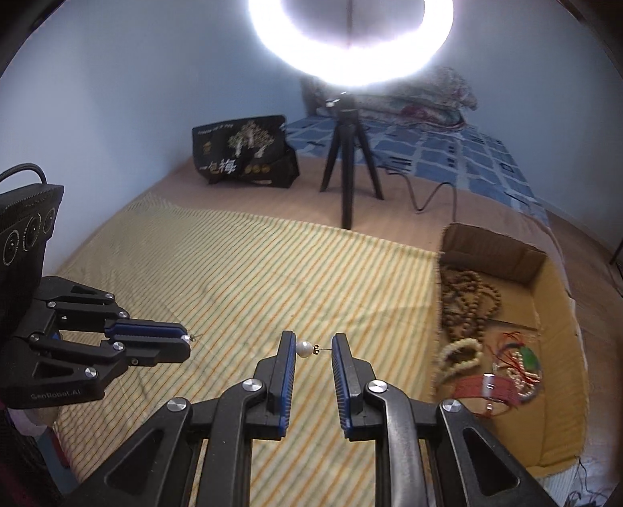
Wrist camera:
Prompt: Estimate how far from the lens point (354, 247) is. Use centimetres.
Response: 32

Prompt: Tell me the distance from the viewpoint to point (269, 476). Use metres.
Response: 0.13

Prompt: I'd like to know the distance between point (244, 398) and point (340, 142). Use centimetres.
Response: 38

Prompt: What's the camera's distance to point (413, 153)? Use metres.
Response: 0.66

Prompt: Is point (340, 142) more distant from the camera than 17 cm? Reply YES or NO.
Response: YES

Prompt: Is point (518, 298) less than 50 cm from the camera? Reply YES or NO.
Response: YES

